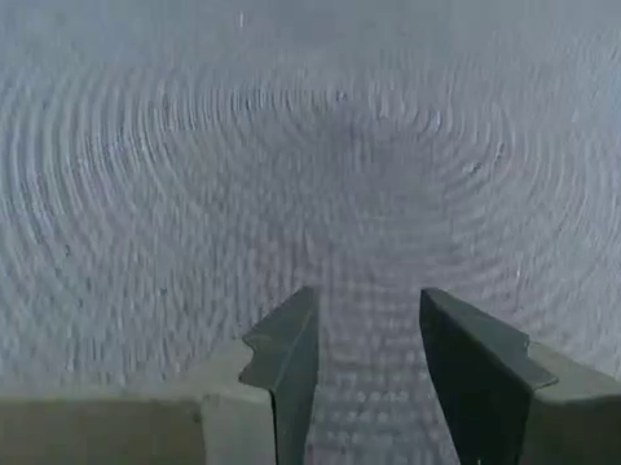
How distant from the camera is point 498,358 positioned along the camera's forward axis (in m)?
0.066

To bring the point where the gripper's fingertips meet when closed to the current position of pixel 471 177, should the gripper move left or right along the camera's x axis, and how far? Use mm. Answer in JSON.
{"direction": "right", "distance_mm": 39}

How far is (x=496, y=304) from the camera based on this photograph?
4.38 inches

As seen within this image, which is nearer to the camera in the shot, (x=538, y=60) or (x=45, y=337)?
(x=45, y=337)

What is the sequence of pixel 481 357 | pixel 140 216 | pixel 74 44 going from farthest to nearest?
pixel 74 44, pixel 140 216, pixel 481 357

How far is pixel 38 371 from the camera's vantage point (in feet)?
0.336

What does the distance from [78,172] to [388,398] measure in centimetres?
11.3

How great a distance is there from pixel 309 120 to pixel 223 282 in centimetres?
6.9

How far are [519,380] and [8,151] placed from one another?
0.153m

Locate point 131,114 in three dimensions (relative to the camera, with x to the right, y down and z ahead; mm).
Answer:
(-61, -41, 148)

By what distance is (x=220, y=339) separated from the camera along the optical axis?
0.358 feet

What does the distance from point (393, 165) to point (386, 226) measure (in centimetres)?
2.5

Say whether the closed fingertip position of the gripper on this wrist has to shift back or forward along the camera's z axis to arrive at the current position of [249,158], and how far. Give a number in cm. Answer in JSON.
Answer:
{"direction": "forward", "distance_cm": 3.3}

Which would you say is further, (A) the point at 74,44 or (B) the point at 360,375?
(A) the point at 74,44

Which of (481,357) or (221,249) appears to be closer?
(481,357)

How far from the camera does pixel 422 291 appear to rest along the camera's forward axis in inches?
4.51

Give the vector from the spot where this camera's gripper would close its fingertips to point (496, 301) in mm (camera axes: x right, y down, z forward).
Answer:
(34, -1, 3)

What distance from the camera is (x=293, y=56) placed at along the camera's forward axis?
16.9 cm

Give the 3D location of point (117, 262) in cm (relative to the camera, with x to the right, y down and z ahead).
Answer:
(-5.3, 0.8, 11.9)

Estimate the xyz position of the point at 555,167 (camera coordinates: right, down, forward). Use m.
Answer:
(0.091, -0.024, 0.148)

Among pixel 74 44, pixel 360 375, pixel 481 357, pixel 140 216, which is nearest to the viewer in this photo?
pixel 481 357

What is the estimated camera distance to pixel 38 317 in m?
0.110

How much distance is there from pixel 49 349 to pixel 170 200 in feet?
0.164

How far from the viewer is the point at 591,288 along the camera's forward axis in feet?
0.383

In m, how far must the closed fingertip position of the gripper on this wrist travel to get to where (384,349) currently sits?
0.011

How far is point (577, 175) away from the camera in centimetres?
14.7

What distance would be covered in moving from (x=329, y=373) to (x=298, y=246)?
38 mm
